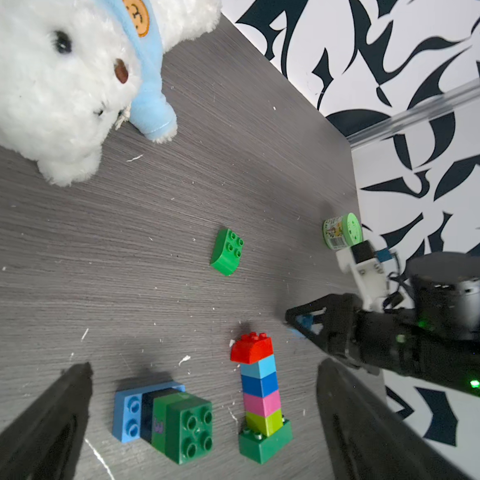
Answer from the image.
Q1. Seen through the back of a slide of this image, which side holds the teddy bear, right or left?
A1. right

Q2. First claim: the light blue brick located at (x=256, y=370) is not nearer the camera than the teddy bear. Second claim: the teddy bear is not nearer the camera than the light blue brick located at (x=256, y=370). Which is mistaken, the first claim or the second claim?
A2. the second claim

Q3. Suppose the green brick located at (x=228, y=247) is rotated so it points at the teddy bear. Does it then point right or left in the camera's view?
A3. left

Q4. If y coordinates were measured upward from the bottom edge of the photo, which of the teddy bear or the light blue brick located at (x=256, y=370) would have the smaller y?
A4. the light blue brick

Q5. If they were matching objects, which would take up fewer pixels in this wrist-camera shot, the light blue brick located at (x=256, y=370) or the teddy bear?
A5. the light blue brick

